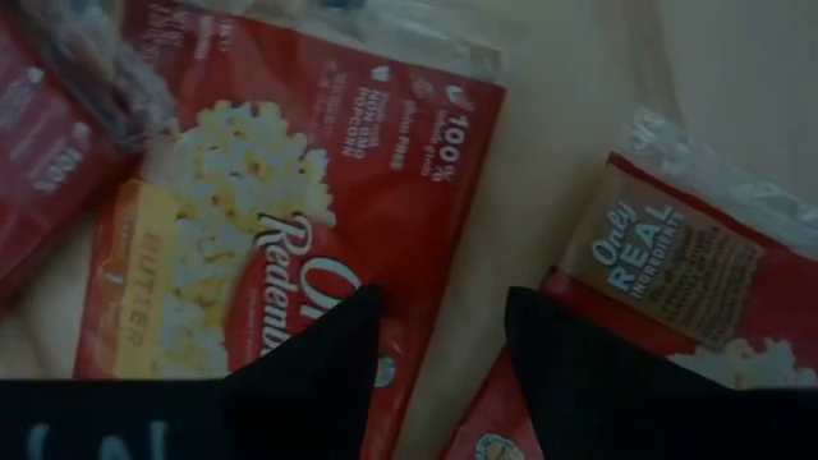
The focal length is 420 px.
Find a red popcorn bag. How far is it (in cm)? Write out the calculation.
Location: (297, 198)
Opposite edges: (145, 165), (452, 252)
Size in the image = sqrt((452 - 145)^2 + (252 - 165)^2) = 319 px
Physical size ≈ 8.8 cm
Depth = focal length * physical size / size in the image = 420 * 8.8 / 319 = 11.6 cm
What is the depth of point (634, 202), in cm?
10.2
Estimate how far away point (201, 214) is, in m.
0.115
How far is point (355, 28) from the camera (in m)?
0.111
